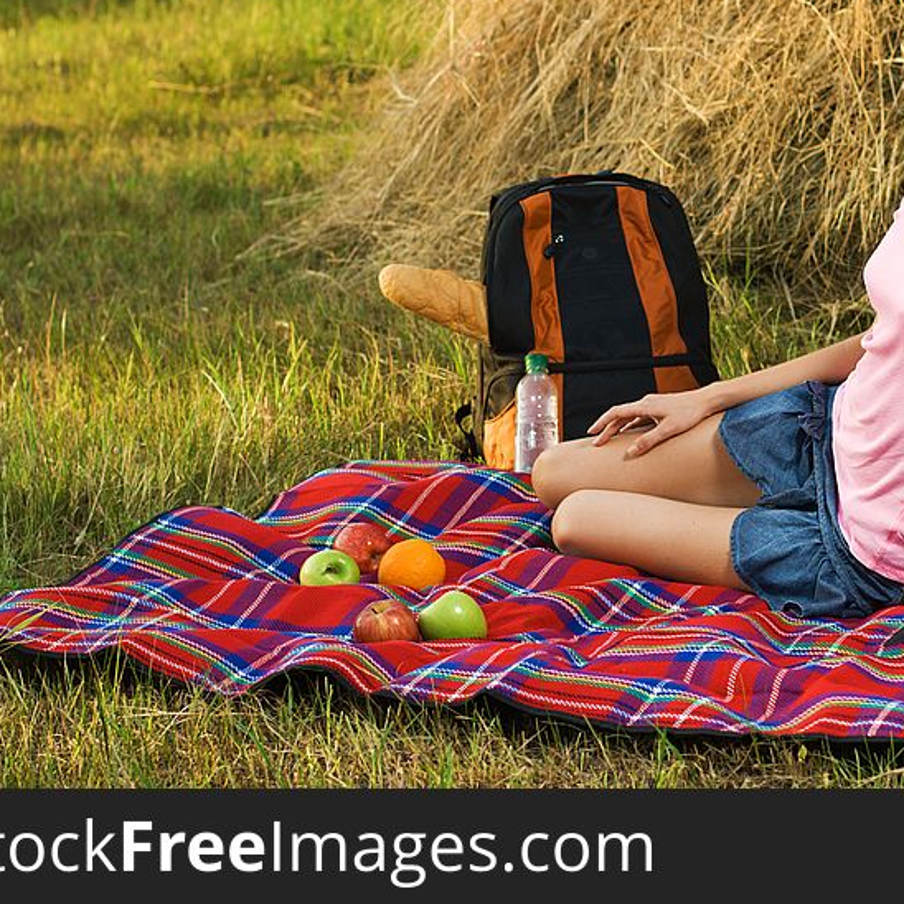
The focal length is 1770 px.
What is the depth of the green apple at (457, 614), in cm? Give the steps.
Edge pixels: (417, 618), (486, 618)
Physical span: about 12.7 cm
Span in the image = 486 - 417 = 69 px
Distance = focal length * physical span / span in the image = 1770 * 12.7 / 69 = 325.8 cm
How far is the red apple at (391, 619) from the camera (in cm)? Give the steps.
Edge pixels: (353, 629), (419, 627)
Physical span: about 12.0 cm
Span in the image = sqrt((419 - 353)^2 + (629 - 627)^2) = 66 px
Distance = focal length * physical span / span in the image = 1770 * 12.0 / 66 = 321.8 cm
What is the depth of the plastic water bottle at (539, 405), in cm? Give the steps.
Edge pixels: (532, 352), (530, 472)
Physical span: about 28.8 cm
Span in the image = sqrt((532 - 530)^2 + (472 - 352)^2) = 120 px
Distance = focal length * physical span / span in the image = 1770 * 28.8 / 120 = 424.8 cm
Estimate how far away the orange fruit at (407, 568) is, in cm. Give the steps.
Edge pixels: (378, 565), (446, 565)
Physical span: about 13.6 cm
Span in the image = 446 - 378 = 68 px
Distance = focal length * physical span / span in the image = 1770 * 13.6 / 68 = 354.0 cm
